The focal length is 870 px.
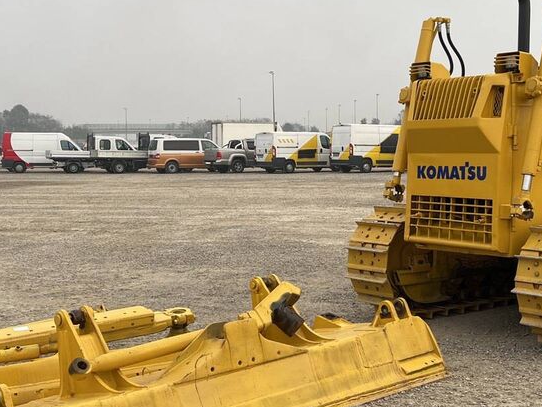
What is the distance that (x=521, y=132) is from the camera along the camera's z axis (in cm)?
733

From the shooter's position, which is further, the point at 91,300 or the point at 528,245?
the point at 91,300

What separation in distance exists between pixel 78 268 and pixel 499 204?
7319mm

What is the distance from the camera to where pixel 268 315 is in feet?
18.4

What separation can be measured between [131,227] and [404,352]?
13.1 meters

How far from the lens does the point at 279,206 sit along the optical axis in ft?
76.8

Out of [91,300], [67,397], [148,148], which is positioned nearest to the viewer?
[67,397]

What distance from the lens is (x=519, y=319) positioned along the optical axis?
340 inches

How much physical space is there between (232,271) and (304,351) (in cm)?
648

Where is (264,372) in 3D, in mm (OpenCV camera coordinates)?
(-36, 1051, 5498)

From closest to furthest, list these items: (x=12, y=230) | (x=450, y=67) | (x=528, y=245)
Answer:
(x=528, y=245) < (x=450, y=67) < (x=12, y=230)

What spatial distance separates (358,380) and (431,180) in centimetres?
262

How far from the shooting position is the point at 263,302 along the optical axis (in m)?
5.69

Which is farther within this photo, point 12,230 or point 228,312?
point 12,230

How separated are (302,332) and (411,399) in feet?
2.94

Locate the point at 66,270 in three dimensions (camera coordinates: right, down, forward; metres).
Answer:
(-2.90, 0.95, 12.66)

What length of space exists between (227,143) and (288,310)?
4394cm

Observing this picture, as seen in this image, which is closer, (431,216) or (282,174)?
(431,216)

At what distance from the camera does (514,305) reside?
928 cm

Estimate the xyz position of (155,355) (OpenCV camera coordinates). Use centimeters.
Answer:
(-70, 93, 543)

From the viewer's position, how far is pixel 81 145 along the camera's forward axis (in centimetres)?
5662

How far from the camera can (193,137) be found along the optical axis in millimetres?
49655

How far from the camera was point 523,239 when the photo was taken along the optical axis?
7396mm
